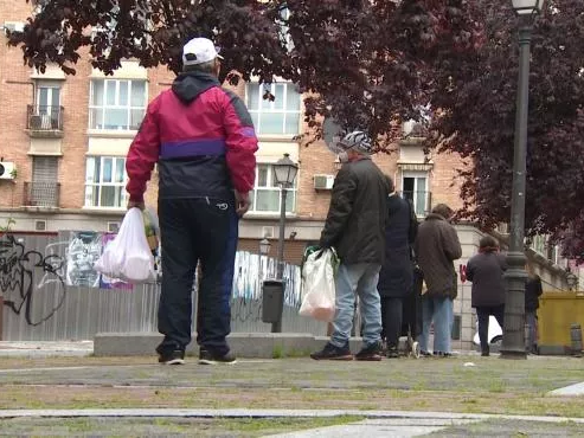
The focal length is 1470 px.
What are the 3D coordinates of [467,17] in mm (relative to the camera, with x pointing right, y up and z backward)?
(1953, 2250, -16357)

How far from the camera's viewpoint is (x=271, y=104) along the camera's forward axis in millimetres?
56275

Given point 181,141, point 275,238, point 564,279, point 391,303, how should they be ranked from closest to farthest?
point 181,141 < point 391,303 < point 275,238 < point 564,279

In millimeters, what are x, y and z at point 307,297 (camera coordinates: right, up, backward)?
(119, -609, -11375)

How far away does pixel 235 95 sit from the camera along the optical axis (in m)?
9.06

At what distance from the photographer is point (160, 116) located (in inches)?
362

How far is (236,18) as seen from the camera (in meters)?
14.7

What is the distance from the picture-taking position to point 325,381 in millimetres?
7643

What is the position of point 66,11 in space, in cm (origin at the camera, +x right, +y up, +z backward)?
(-233, 215, -1527)

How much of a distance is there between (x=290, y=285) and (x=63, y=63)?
1517cm

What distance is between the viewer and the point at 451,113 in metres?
26.7

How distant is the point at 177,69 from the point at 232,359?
5935mm

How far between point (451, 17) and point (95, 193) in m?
41.0

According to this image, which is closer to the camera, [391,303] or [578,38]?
[391,303]

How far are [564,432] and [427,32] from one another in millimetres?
11246

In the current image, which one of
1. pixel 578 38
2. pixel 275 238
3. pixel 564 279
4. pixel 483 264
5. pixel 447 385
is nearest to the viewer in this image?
pixel 447 385

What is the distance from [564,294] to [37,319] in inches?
399

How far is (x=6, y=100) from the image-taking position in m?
56.4

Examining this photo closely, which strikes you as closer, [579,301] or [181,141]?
[181,141]

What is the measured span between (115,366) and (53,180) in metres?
47.4

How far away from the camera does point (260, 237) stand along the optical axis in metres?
55.2

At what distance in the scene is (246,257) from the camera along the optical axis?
2932cm

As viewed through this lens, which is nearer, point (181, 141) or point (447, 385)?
point (447, 385)
